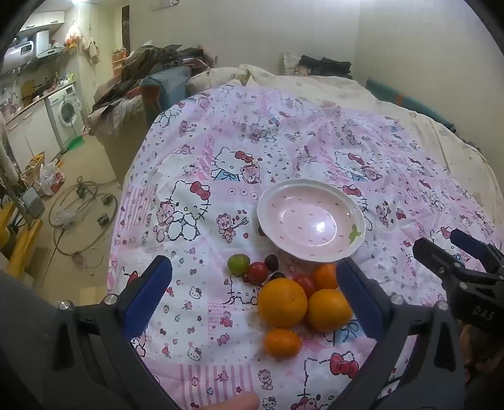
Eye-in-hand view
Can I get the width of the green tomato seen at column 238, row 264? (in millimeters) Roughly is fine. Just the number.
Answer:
30
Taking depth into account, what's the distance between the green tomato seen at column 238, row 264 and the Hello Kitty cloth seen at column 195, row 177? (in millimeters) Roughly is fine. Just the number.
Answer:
204
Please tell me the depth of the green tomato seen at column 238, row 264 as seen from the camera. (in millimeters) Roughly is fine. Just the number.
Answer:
250
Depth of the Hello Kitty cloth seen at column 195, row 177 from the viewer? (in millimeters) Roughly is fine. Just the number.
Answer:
372
